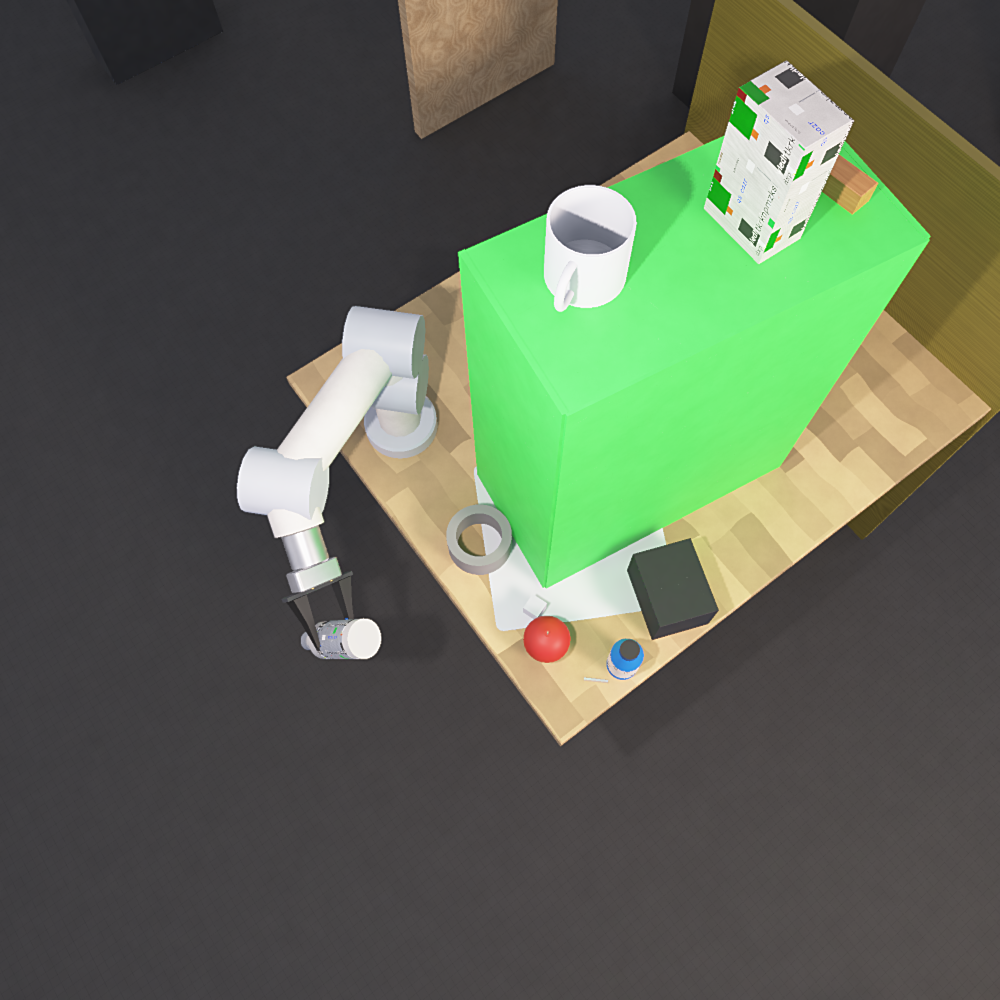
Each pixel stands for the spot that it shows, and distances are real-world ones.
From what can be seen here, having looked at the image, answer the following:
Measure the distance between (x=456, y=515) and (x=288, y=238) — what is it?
1.457 metres

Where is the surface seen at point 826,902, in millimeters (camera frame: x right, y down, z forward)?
(693, 854, 1901)

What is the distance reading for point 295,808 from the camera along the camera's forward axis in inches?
78.18

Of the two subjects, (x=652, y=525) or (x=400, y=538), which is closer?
(x=652, y=525)

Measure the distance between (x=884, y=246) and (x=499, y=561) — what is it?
0.741 meters

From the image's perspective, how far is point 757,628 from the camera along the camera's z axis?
213.1cm

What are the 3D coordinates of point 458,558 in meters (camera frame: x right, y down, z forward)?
(-0.067, 0.095, 1.456)

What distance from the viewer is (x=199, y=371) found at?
242.1 cm

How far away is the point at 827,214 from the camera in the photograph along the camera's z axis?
40.19 inches

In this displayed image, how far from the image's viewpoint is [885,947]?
6.124ft

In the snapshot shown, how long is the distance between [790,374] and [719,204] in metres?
0.272

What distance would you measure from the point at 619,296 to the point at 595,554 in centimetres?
56.6

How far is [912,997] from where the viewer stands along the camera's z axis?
6.007ft

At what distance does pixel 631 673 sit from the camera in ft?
4.545

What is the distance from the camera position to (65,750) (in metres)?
2.040

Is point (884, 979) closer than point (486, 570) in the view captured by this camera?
No

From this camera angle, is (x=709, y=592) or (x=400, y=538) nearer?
(x=709, y=592)
